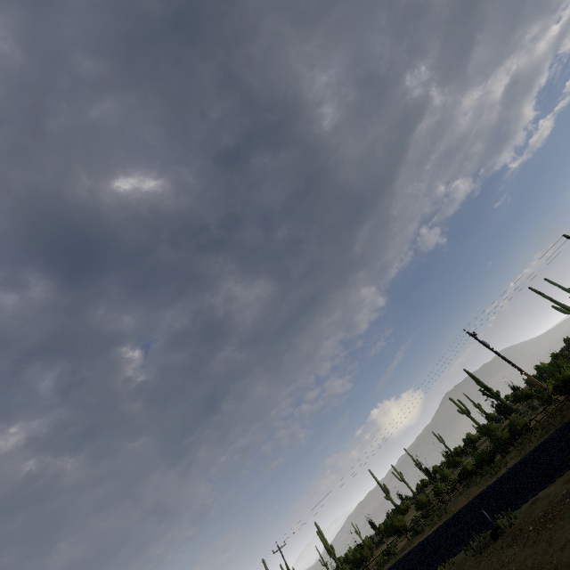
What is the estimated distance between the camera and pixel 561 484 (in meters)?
11.7

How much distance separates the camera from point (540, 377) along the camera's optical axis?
4409 cm

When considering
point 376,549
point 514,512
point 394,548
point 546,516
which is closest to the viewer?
point 546,516

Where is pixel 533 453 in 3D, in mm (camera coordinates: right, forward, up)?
(15883, 18250, -10807)

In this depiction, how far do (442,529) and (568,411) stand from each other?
1229cm

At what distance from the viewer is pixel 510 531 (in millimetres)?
11984

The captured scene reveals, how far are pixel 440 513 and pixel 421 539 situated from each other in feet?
8.85

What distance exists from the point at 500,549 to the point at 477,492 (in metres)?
13.2

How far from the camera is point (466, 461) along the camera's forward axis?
42.7 metres

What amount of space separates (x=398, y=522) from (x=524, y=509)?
28643mm

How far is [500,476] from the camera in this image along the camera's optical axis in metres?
20.1

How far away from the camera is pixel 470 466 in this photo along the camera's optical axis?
88.3 feet

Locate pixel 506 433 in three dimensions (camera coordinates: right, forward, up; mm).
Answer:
(19147, 24656, -12829)

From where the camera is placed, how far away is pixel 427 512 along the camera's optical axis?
92.7ft

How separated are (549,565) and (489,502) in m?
10.9

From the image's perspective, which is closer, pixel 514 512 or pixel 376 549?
pixel 514 512

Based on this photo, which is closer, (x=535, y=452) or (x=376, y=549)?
(x=535, y=452)

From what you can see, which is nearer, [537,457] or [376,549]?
[537,457]

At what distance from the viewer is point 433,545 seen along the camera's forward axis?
1925 centimetres

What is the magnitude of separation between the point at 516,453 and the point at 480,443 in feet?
104

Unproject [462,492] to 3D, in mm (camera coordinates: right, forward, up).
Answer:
(16102, 25828, -18846)

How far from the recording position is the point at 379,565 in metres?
28.6

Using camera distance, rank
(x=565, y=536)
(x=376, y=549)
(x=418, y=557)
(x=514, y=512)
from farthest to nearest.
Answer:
1. (x=376, y=549)
2. (x=418, y=557)
3. (x=514, y=512)
4. (x=565, y=536)
